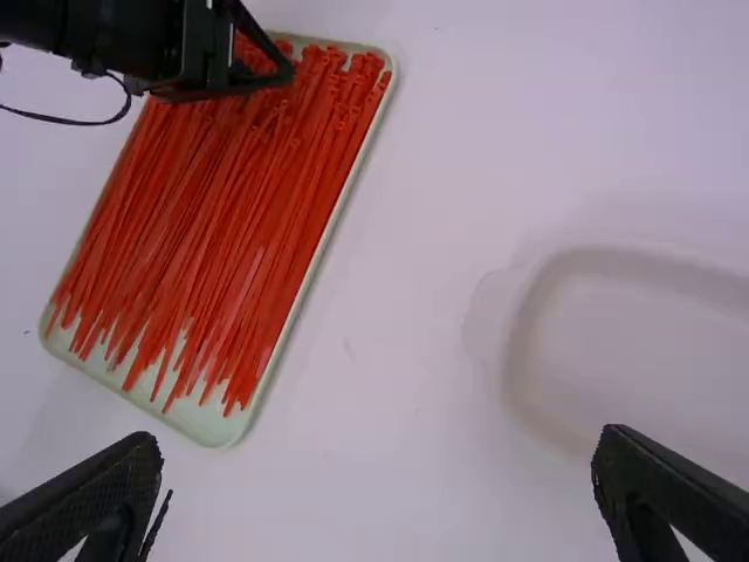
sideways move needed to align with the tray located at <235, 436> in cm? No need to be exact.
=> 11 cm left
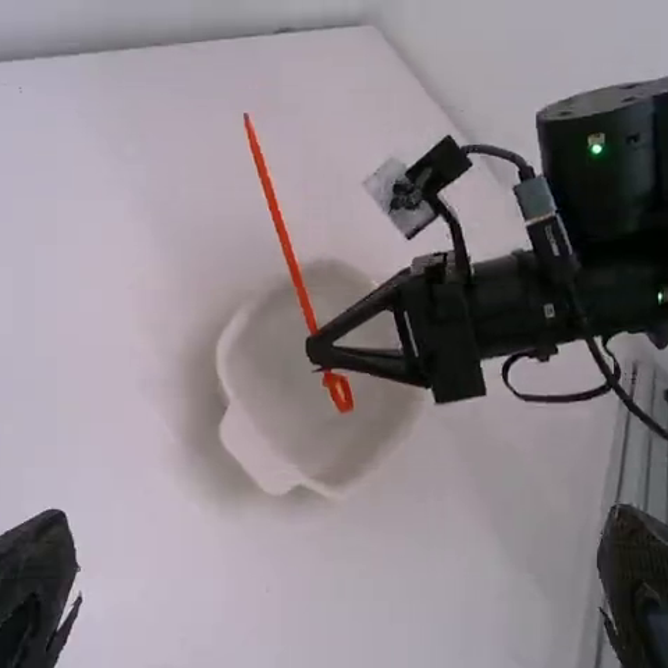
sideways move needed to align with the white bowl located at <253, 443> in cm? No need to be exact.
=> 5 cm left
